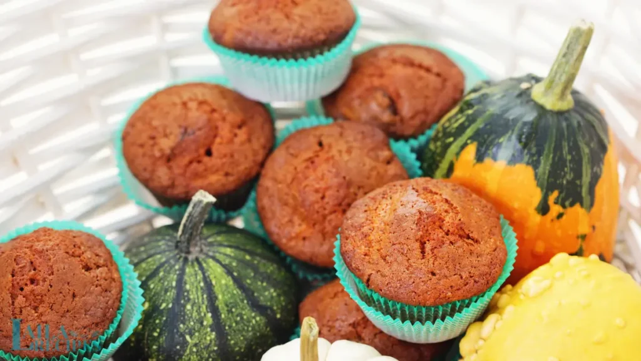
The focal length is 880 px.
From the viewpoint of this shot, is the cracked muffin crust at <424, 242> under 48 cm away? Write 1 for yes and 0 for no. 1
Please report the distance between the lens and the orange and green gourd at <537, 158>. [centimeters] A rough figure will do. 37
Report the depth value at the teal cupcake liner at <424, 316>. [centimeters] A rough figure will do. 35
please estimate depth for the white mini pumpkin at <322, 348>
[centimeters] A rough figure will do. 35
